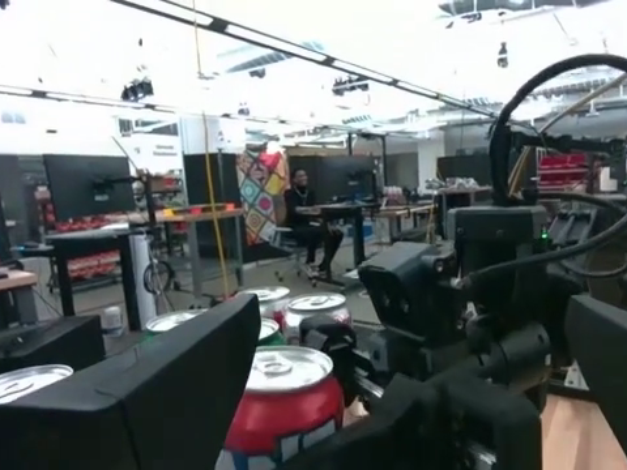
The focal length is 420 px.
Operator: does the gripper need to shift left to line up with the silver can at (1, 389)
Write 1 for yes and 0 for no.
Robot: 1
Operator: how far is the Coke can at (272, 295) off the gripper centerline, left or right? (in centimeters)
Robot: Something like 11.4 centimeters left.
Operator: Are the gripper fingertips closer than 20 centimeters to the red can at (289, 411)? Write 1 for yes and 0 for no.
Robot: 1
